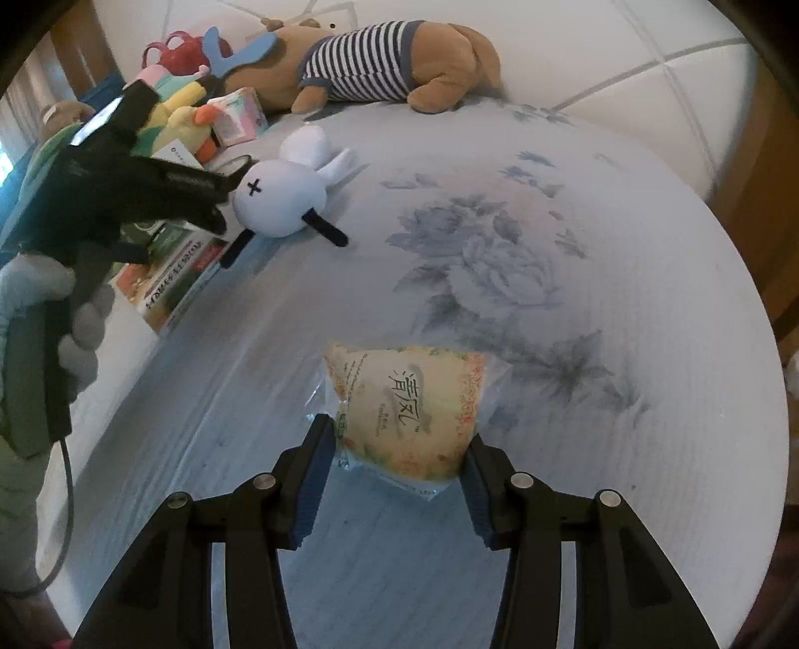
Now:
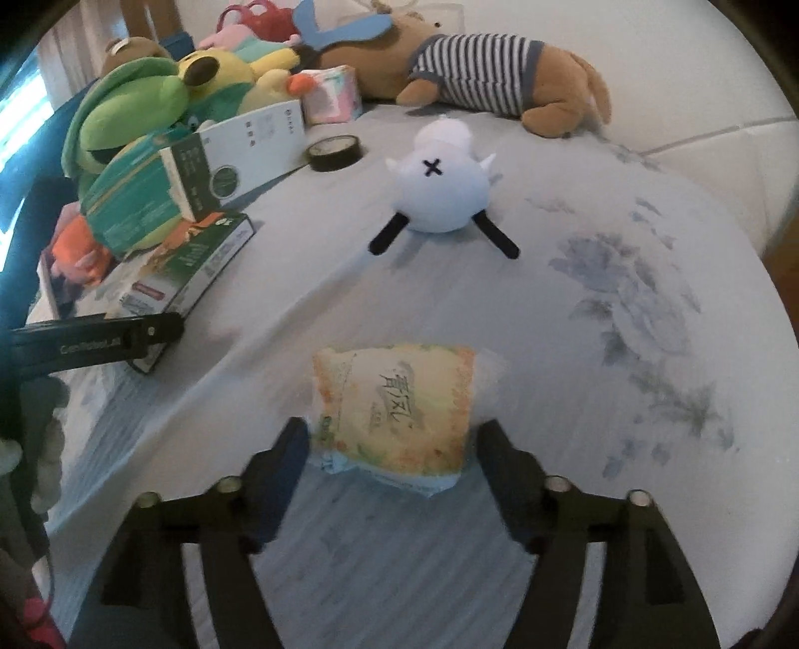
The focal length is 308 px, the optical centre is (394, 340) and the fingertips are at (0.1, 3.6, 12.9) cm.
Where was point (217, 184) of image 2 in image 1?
[138, 222]
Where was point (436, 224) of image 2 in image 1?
[278, 230]
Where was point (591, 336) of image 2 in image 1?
[416, 303]
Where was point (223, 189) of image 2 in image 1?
[146, 223]
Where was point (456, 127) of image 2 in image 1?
[310, 132]
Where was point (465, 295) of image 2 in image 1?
[299, 287]
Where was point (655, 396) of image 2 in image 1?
[499, 355]
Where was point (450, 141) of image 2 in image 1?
[297, 149]
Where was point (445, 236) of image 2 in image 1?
[294, 237]
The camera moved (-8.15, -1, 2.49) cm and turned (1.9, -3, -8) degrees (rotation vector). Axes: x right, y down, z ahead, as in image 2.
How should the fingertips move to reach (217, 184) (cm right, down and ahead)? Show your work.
Same point in image 1: (138, 222)
Lens distortion: too large to triangulate
Estimated depth ≈ 20.6 cm
Right of the camera ≈ -15.1 cm
Down from the camera ≈ -13.3 cm
From the fingertips = (right, down, depth) − fingertips = (-15.1, -13.3, 20.6) − (0.1, 3.6, 12.9) = (-15.2, -16.9, 7.7) cm
Between the fingers? no
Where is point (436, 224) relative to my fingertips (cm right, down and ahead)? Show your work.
Same point in image 1: (278, 230)
Lens distortion: too large to triangulate
Estimated depth ≈ 16.0 cm
Right of the camera ≈ 2.3 cm
Down from the camera ≈ -6.4 cm
From the fingertips = (right, down, depth) − fingertips = (2.3, -6.4, 16.0) − (0.1, 3.6, 12.9) = (2.2, -10.0, 3.1) cm
Between the fingers? no
